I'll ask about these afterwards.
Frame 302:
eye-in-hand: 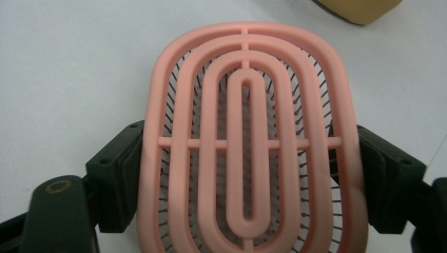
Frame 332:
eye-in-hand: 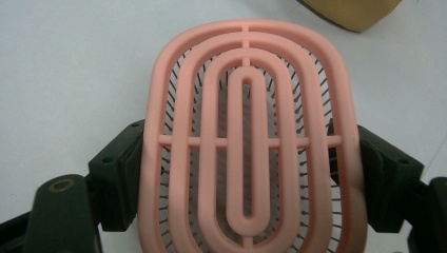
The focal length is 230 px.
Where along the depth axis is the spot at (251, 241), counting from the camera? Estimated at 0.068 m.
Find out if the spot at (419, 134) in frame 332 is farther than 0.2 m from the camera no
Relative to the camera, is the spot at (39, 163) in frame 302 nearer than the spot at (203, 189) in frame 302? no
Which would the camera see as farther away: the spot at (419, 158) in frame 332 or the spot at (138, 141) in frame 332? The spot at (419, 158) in frame 332 is farther.
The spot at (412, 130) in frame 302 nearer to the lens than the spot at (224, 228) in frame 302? no
